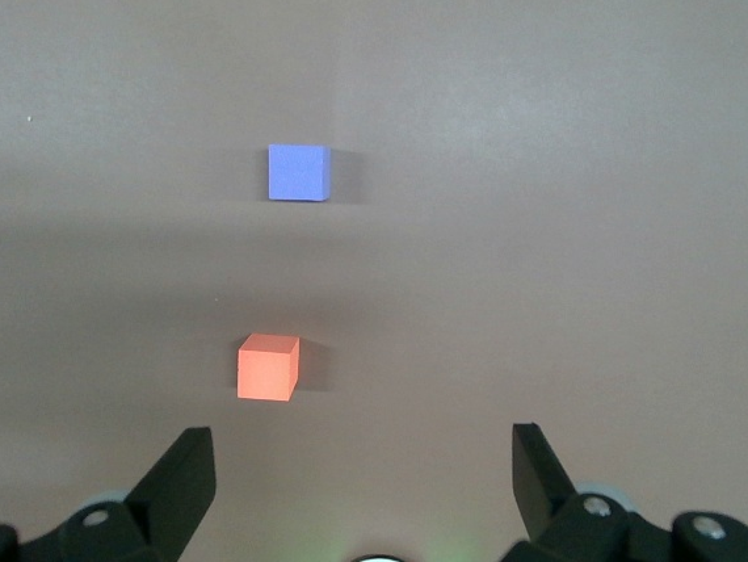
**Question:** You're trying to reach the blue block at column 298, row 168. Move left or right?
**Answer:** Left

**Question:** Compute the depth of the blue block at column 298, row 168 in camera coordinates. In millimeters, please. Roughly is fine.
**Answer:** Roughly 558 millimetres

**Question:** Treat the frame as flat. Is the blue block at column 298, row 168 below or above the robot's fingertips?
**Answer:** Above

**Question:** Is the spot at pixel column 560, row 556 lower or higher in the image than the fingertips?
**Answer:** Lower

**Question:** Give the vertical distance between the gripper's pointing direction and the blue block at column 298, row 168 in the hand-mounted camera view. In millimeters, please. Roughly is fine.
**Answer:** Up by 101 millimetres

